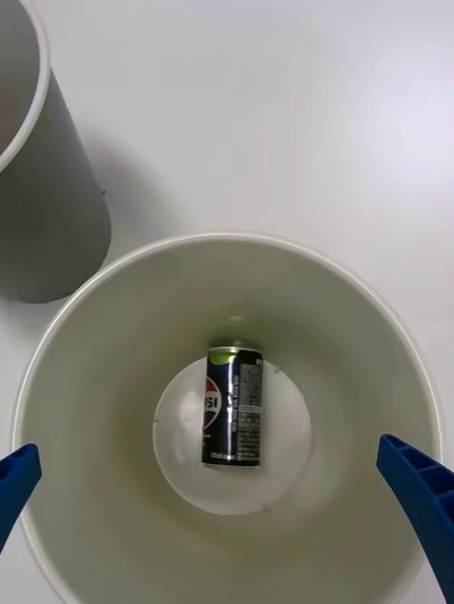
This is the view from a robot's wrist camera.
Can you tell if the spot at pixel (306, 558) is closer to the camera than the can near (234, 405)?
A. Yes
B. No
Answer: A
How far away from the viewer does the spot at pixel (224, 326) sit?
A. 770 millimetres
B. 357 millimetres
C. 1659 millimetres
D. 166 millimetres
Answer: B
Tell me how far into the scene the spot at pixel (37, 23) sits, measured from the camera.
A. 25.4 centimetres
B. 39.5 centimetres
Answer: A
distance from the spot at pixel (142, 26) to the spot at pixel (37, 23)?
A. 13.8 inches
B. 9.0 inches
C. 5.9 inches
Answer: A
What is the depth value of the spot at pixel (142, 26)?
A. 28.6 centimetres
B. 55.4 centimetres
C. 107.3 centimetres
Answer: B
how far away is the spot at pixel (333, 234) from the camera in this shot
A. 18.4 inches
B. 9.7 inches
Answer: A
